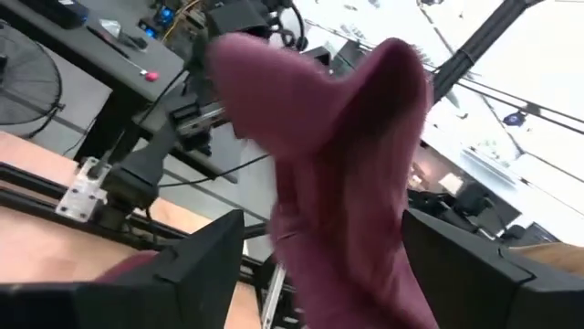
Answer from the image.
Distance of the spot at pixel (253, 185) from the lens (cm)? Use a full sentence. From where the picture was taken, the spot at pixel (253, 185) is about 337.6 centimetres away.
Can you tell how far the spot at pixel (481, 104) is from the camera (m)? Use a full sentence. The distance from the camera to the spot at pixel (481, 104) is 4.649 metres.
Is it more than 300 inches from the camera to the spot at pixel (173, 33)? No.
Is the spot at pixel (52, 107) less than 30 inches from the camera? No.
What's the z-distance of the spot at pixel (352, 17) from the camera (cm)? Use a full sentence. In camera coordinates, the spot at pixel (352, 17) has a depth of 469.5 centimetres.
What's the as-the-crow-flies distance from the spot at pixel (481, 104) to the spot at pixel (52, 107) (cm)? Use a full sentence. The spot at pixel (481, 104) and the spot at pixel (52, 107) are 531.0 centimetres apart.
